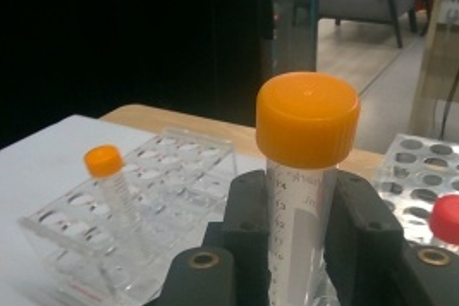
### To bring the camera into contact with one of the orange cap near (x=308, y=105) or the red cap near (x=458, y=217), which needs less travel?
the orange cap

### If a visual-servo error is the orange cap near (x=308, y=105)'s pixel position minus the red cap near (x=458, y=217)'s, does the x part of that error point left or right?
left

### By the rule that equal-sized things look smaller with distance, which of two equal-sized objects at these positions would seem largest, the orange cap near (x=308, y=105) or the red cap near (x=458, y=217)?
the orange cap

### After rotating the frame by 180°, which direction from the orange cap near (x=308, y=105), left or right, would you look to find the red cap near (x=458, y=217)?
left

